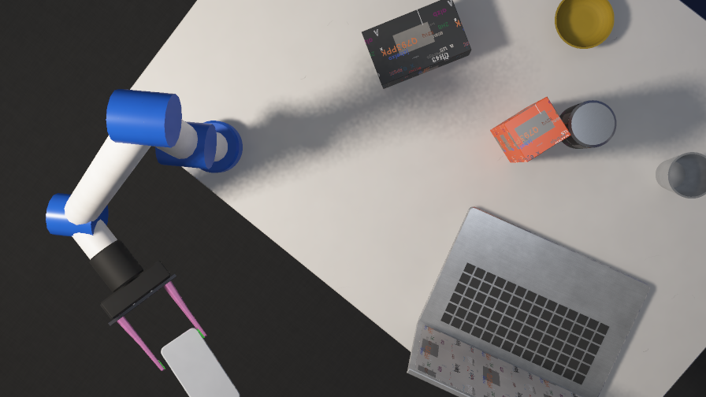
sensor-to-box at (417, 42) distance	1.25 metres
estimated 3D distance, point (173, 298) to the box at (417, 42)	0.59 metres
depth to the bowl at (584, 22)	1.29 metres
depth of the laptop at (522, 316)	1.31 metres
